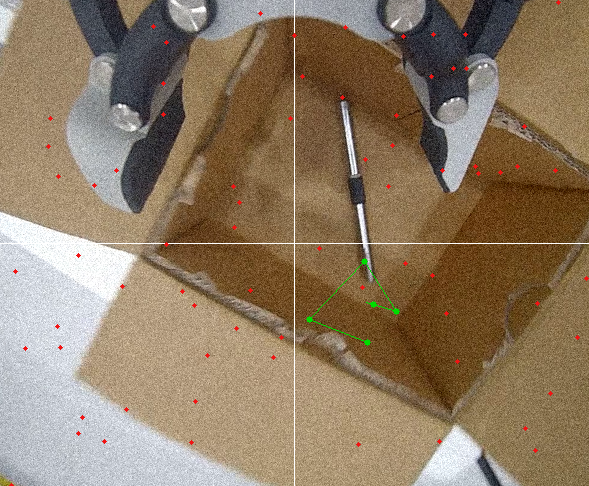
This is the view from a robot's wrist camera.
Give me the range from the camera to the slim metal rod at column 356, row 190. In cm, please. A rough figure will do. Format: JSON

{"result_cm": 35}

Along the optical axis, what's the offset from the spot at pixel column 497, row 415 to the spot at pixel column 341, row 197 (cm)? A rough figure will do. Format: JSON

{"result_cm": 12}

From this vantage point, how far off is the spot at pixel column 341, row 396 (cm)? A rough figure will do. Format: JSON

{"result_cm": 24}

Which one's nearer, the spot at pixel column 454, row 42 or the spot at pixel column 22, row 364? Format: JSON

{"result": "spot at pixel column 454, row 42"}

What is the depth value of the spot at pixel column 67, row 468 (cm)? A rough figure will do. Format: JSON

{"result_cm": 135}

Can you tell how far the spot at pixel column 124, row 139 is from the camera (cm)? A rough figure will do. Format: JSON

{"result_cm": 8}

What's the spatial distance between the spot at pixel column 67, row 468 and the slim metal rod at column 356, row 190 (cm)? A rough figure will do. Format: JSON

{"result_cm": 197}

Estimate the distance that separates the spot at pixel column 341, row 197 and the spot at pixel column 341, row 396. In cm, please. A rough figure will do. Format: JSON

{"result_cm": 22}

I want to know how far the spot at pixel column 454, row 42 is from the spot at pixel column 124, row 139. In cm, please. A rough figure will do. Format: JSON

{"result_cm": 9}

